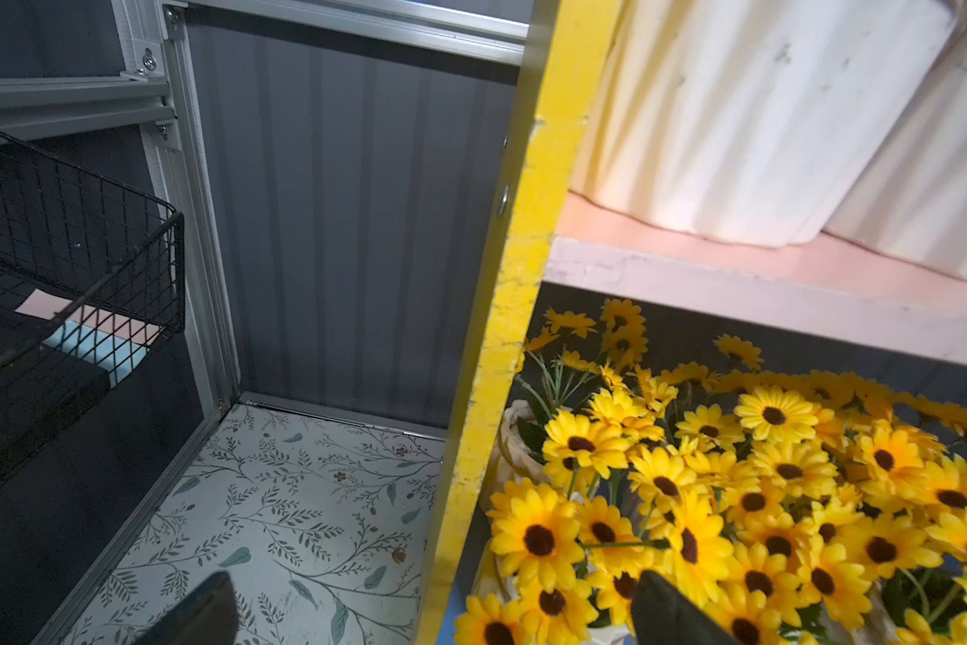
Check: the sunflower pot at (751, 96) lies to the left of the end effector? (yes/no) No.
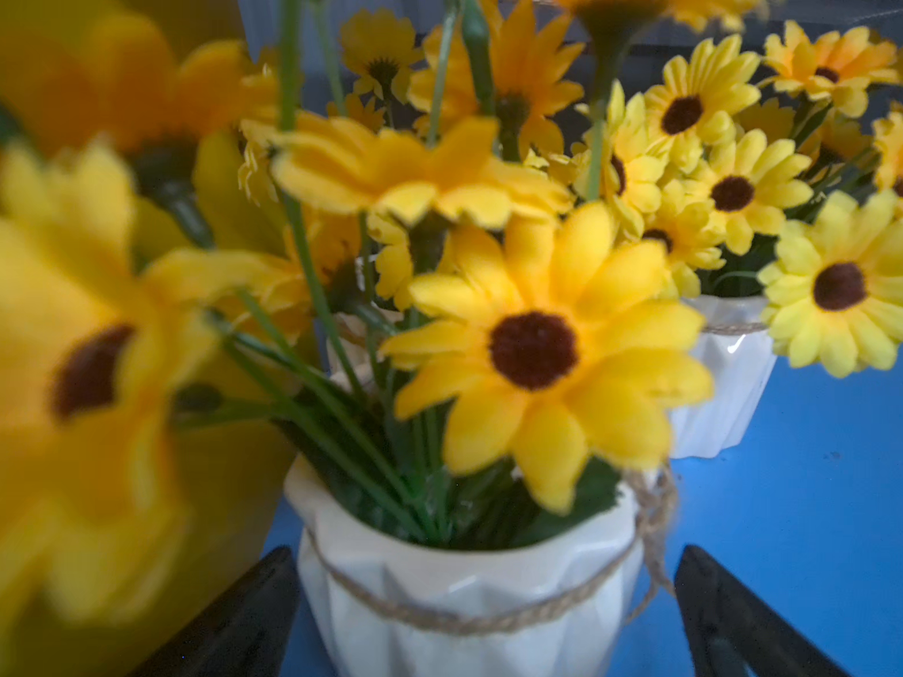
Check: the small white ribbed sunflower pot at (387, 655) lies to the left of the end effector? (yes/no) Yes.
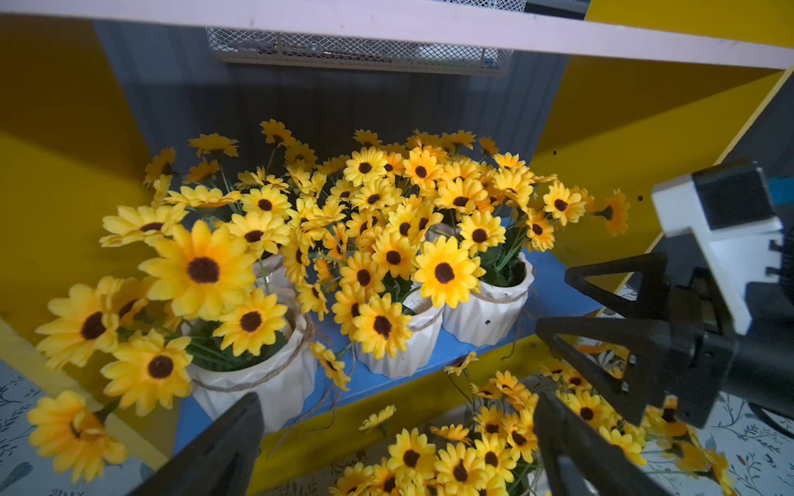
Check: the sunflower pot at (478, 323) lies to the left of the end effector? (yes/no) No.
